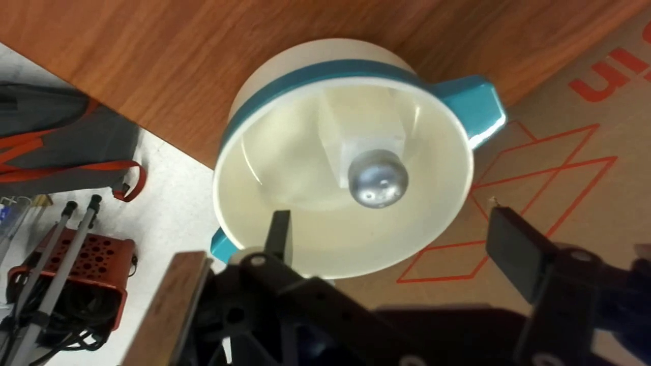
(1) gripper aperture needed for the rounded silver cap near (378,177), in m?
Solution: roughly 0.025 m
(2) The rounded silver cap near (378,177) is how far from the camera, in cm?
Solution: 15.1 cm from the camera.
